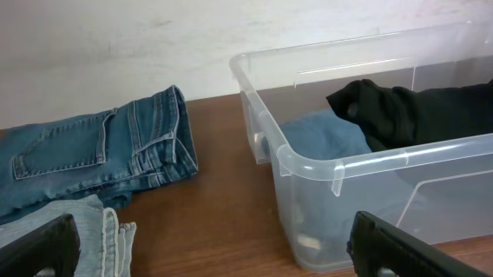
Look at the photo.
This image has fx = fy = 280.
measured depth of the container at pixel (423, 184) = 20cm
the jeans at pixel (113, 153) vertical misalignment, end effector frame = Down 13cm
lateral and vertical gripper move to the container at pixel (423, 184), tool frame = Right 15cm, then down 5cm
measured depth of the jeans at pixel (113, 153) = 39cm
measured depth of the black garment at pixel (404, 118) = 34cm
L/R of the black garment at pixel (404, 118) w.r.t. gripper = Right
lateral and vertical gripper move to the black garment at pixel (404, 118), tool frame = Right 23cm, then down 7cm
